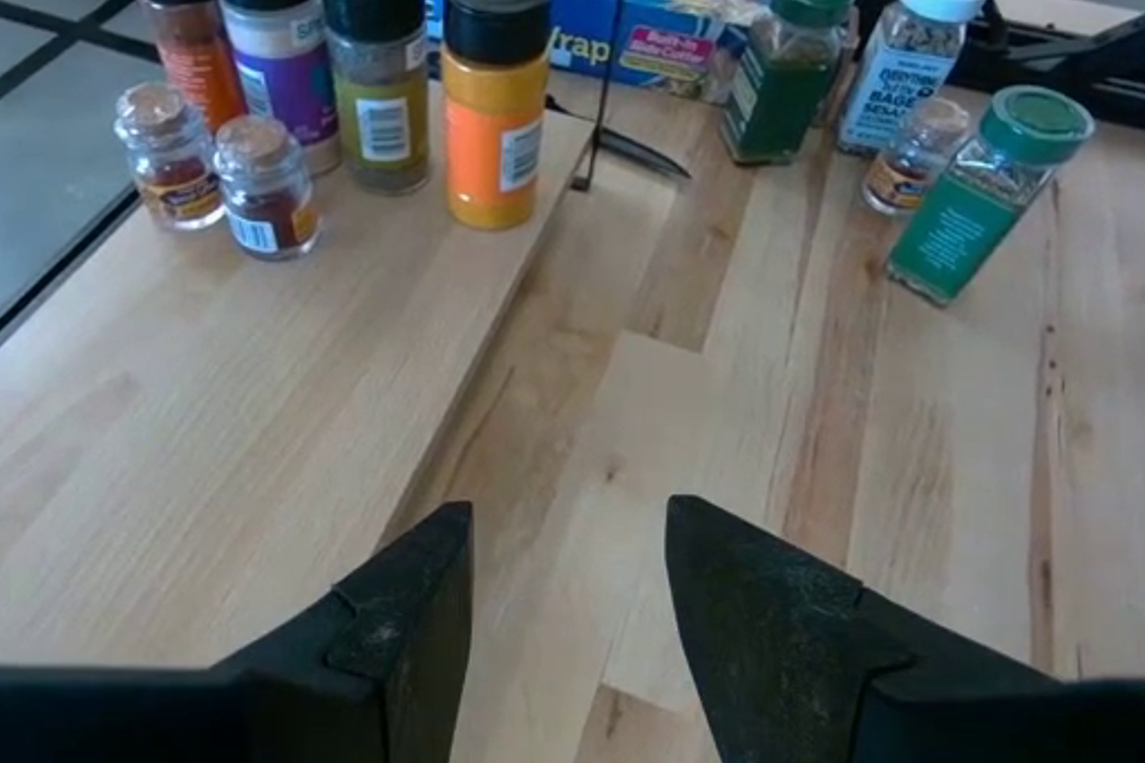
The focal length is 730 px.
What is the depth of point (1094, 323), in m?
0.409
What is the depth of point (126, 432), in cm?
29.5
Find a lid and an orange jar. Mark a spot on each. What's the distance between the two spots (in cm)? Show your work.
Lid: at (1036, 126), depth ≈ 33.0 cm
Orange jar: at (488, 153), depth ≈ 33.2 cm
Gap in the image plane ≈ 25.3 cm
Depth gap = 33.2 - 33.0 = 0.2 cm
Total distance = √(gap in the image plane² + depth gap²) = √(25.3² + 0.2²) = 25.3 cm
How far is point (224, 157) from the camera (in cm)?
31.0
